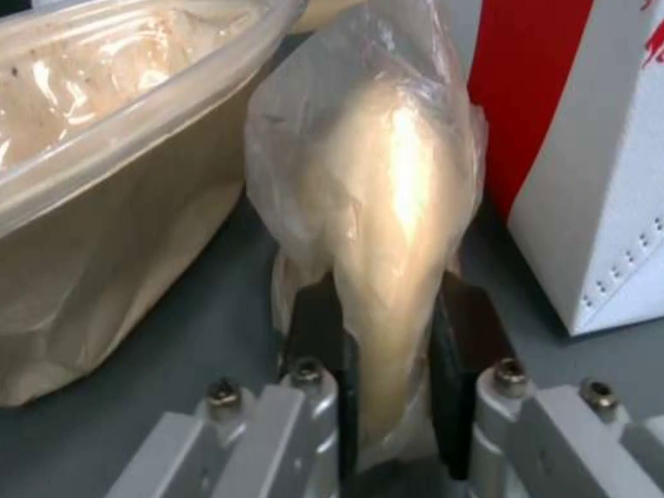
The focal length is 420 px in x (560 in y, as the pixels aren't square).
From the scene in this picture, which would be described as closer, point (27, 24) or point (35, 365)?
point (35, 365)

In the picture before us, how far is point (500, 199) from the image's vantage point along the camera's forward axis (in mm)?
158

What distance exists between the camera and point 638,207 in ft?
0.345

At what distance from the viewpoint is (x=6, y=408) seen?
0.478 feet

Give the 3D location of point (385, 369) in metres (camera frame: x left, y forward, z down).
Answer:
(-0.013, 0.100, 0.022)

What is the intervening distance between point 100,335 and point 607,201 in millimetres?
153

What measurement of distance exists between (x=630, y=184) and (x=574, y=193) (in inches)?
0.53

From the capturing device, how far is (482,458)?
0.083m

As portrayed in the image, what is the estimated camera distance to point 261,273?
174mm

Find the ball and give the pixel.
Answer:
(375, 214)

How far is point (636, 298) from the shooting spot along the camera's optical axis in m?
0.120

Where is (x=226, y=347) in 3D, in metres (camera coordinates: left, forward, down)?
(0.037, 0.148, 0.026)

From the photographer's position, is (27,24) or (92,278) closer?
(92,278)

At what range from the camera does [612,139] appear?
0.097m

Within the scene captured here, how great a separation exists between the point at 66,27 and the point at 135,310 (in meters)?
0.123

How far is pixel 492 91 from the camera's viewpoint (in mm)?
152

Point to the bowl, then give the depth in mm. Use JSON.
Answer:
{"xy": [66, 169], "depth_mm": 99}

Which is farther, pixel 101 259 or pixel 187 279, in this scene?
pixel 187 279

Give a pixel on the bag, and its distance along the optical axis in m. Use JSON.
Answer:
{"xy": [616, 127], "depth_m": 0.095}

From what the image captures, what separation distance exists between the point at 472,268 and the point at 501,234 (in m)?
0.021
